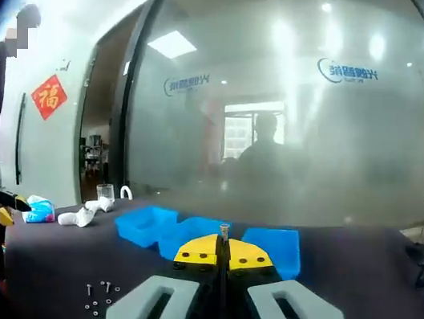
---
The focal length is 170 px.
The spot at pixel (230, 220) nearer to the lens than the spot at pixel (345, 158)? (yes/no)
No
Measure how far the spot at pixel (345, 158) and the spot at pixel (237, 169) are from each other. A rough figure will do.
Approx. 369 millimeters
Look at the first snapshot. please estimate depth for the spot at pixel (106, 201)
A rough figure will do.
Approx. 557 millimeters
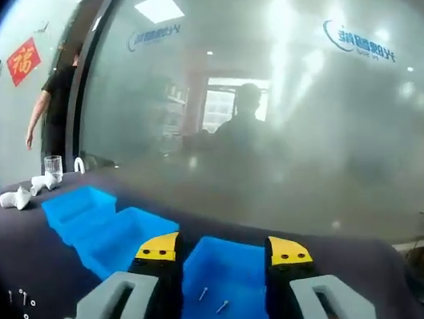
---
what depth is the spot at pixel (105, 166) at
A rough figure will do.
Approx. 581 millimeters
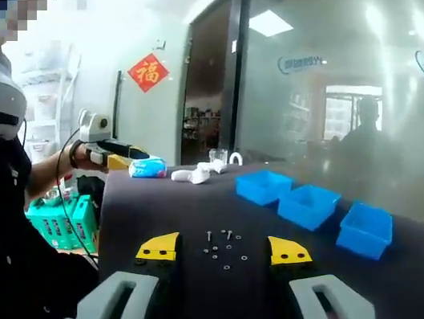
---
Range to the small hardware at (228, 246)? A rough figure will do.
Approx. 269 millimeters
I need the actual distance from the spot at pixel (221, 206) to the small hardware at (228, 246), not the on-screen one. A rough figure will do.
Approx. 159 millimeters
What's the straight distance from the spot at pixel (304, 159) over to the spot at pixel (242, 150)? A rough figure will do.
Approx. 402 millimeters
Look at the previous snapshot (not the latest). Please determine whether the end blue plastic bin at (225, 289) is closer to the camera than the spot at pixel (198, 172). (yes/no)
Yes
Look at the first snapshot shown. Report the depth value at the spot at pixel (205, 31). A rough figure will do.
Approx. 623 millimeters
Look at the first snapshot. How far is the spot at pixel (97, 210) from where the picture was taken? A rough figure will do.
Approx. 540 millimeters
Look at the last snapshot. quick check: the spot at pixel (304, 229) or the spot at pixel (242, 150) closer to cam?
The spot at pixel (304, 229)
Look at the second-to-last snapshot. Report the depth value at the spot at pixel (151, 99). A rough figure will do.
Approx. 461 millimeters
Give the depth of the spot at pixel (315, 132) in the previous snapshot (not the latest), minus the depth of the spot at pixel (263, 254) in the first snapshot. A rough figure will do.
250 millimeters
